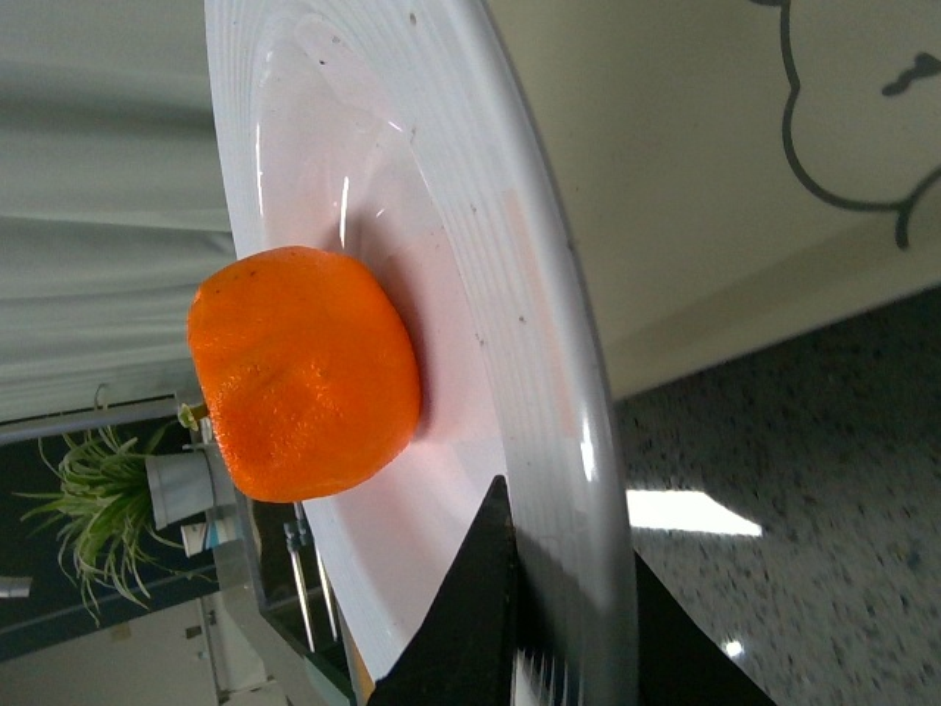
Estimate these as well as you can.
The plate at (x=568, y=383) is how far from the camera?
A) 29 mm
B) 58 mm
B) 58 mm
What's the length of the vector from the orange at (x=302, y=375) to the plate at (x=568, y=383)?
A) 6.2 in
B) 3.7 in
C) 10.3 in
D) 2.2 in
B) 3.7 in
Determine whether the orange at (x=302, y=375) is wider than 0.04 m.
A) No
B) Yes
B) Yes
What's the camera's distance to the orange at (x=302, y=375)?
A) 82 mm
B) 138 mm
B) 138 mm
